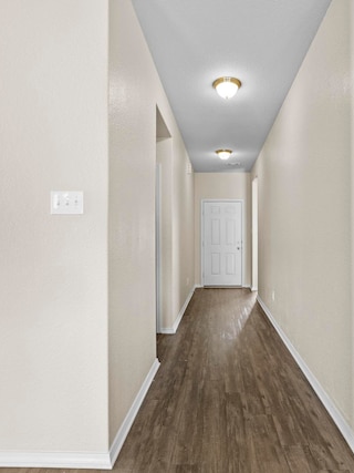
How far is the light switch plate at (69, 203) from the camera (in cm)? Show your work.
Edge pixels: (50, 202), (83, 202)
True size ≈ 16.8 cm
Size in pixels = 83 − 50 = 33 px
Focal length ≈ 360 px
Depth = focal length × true size / size in pixels = 360 × 16.8 / 33 = 183.3 cm
